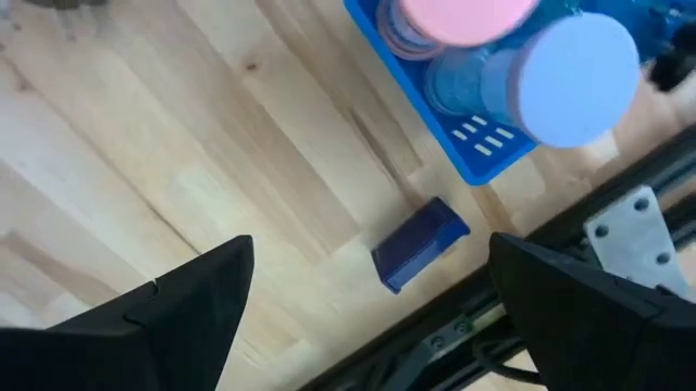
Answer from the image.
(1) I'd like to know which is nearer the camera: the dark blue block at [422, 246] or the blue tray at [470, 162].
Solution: blue tray
